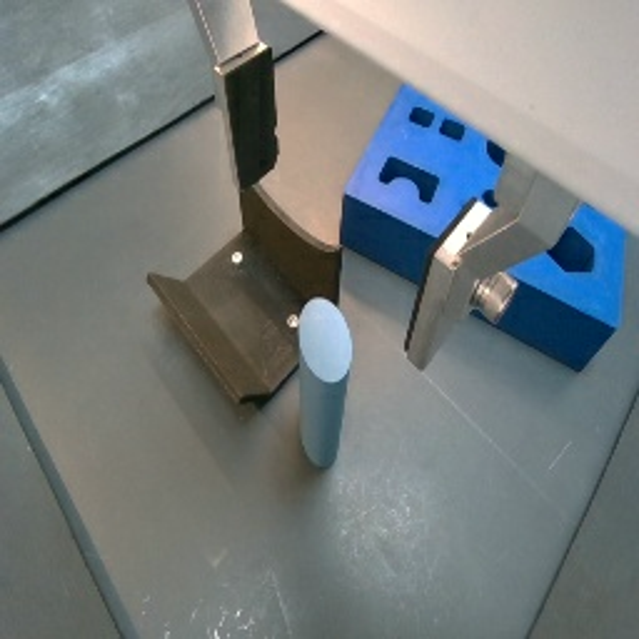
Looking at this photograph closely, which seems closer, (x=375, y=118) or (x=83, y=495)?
(x=83, y=495)

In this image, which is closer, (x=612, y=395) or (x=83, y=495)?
(x=83, y=495)

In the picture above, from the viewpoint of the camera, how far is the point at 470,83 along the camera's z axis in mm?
70

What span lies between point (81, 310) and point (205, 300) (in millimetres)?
113

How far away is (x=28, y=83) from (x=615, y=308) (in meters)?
0.552

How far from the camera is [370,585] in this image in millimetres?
254

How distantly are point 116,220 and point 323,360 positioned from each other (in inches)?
11.42

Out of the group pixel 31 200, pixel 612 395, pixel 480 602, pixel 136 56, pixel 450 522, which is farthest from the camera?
pixel 136 56

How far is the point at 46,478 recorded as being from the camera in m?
0.269

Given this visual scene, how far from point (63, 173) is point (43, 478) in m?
0.252

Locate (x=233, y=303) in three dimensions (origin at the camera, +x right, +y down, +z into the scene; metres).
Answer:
(-0.069, -0.011, 0.343)

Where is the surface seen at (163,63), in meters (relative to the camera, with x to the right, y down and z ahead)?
(-0.175, -0.226, 0.455)

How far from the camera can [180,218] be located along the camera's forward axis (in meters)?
0.397

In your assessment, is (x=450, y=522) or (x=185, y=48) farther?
(x=185, y=48)

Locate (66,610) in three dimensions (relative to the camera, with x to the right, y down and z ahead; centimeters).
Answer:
(-14.7, 13.0, 23.0)

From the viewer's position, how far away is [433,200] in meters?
0.342

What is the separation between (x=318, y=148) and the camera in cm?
45.1

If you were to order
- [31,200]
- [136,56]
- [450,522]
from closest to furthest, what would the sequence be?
[450,522], [31,200], [136,56]

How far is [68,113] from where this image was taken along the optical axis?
0.406m

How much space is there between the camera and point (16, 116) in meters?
0.381

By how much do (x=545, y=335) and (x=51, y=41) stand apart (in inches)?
20.48

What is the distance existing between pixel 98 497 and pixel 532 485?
31.5cm

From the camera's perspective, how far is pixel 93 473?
28.3 centimetres
